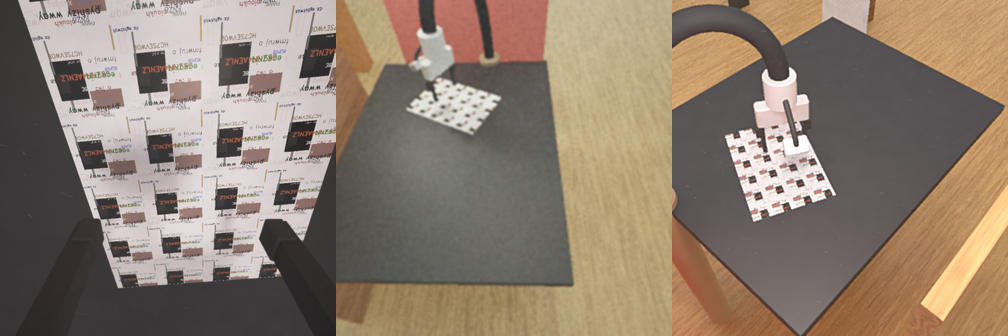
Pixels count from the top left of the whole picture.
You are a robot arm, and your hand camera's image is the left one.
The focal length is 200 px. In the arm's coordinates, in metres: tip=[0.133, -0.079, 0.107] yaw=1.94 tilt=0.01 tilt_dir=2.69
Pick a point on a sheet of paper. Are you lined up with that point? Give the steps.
Sheet of paper: pixel (192, 125)
Spot straight below the gripper: (176, 172)
Offset right in the image ≈ 0.011 m
Offset up in the image ≈ 0.041 m
Image right, in the arm's axes = (cos(yaw), sin(yaw)) = (cos(1.94), sin(1.94)) = (-0.361, 0.933)
Image up, in the arm's axes = (-sin(yaw), cos(yaw)) = (-0.933, -0.361)
Move = offset right * image right + offset up * image up = 0.011 * (-0.361, 0.933) + 0.041 * (-0.933, -0.361) = (-0.042, -0.005) m
Goal = tip + move = (0.133, -0.079) + (-0.042, -0.005) = (0.091, -0.084) m
Distance to move = sqrt((-0.042)^2 + (-0.005)^2) = 0.042 m
Lined up (within 0.02 m)? 0.042 >= 0.02, so no
